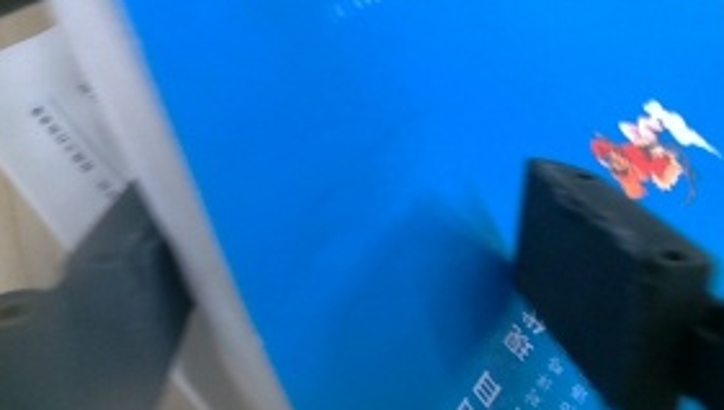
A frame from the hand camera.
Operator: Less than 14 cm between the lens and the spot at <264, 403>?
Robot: yes
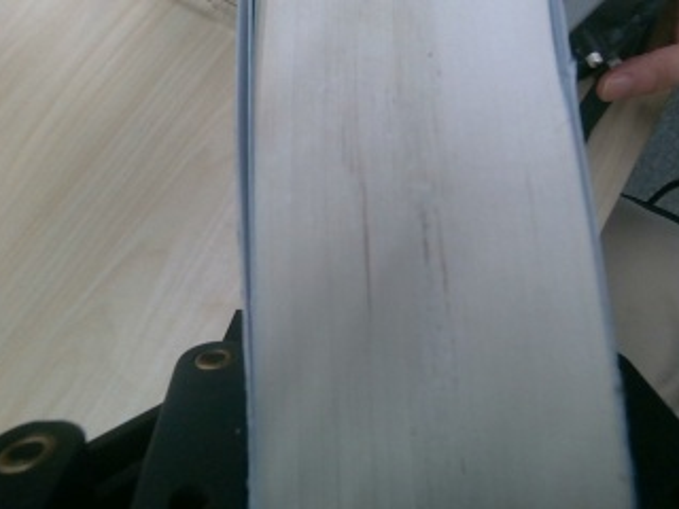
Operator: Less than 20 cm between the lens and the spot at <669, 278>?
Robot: no
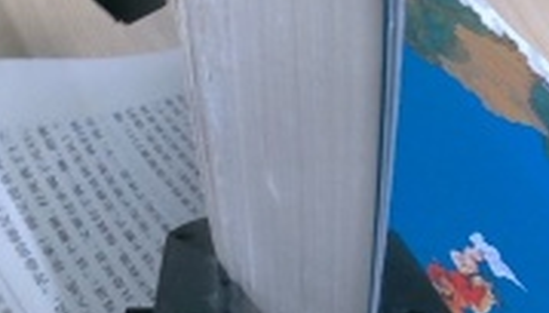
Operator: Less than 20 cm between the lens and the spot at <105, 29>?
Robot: no
